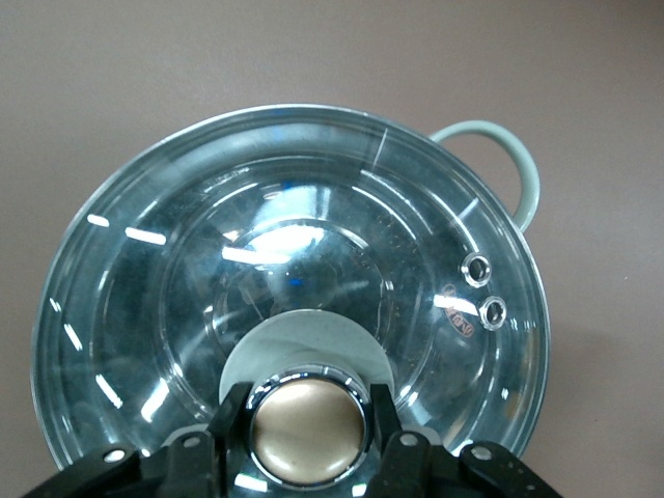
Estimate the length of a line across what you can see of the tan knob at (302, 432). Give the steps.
Actual size ≈ 3.7 cm
Edge pixels: (252, 432), (363, 432)
Apparent size = 363 - 252 = 111 px
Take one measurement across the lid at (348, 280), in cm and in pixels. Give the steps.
Actual size ≈ 22.8 cm
Edge pixels: (44, 289), (538, 276)
Apparent size = sqrt((538 - 44)^2 + (289 - 276)^2) = 494 px
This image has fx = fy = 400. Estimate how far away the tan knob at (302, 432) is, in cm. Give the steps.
Depth = focal length * actual size / apparent size = 400 * 3.7 / 111 = 13.3 cm
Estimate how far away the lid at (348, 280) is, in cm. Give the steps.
Depth = focal length * actual size / apparent size = 400 * 22.8 / 494 = 18.5 cm
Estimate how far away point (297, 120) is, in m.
0.181
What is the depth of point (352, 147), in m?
0.191
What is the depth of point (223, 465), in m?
0.120
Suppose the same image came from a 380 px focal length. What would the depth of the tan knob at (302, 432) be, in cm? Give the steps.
Depth = focal length * actual size / apparent size = 380 * 3.7 / 111 = 12.7 cm
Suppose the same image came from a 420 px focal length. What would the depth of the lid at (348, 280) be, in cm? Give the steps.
Depth = focal length * actual size / apparent size = 420 * 22.8 / 494 = 19.4 cm
